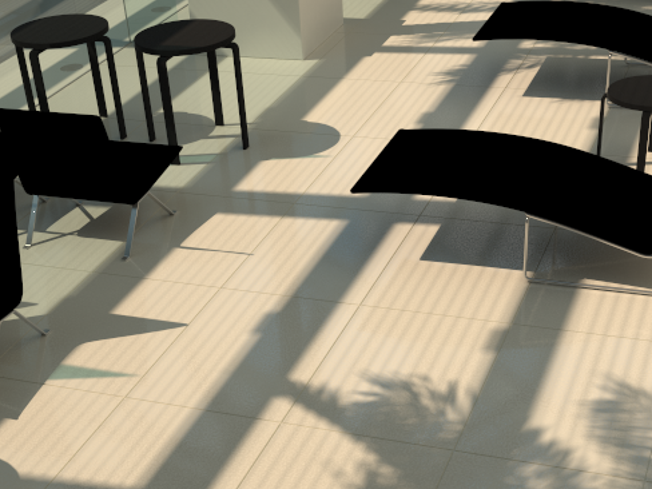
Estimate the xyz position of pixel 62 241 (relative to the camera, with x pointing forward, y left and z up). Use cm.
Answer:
(722, 161, 1)

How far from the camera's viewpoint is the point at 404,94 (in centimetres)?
913

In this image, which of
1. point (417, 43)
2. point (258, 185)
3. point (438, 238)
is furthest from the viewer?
point (417, 43)

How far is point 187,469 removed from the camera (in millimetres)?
5045

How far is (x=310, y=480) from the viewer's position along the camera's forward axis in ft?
16.2

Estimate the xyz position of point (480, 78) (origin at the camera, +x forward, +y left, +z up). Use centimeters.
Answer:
(934, -119, 125)

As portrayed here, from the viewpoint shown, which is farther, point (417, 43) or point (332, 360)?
point (417, 43)

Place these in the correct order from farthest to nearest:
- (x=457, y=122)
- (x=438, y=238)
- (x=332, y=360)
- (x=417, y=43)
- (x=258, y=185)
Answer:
(x=417, y=43) → (x=457, y=122) → (x=258, y=185) → (x=438, y=238) → (x=332, y=360)

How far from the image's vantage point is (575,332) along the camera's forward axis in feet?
19.4

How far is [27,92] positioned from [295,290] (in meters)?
3.34

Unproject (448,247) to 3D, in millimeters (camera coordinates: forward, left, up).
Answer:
(6812, -703, -27)

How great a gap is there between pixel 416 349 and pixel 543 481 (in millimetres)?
1210

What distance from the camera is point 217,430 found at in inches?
209

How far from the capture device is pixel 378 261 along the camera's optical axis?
6.72m

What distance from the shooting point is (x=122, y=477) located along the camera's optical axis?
5023mm

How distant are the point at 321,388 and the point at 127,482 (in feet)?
3.56

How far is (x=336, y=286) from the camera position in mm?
6475

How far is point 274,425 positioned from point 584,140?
3.73 m

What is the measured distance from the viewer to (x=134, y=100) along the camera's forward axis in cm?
940

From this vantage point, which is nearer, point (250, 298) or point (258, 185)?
point (250, 298)

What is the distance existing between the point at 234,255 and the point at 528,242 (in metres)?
1.70

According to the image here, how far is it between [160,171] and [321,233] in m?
1.06

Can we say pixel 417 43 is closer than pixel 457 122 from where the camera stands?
No
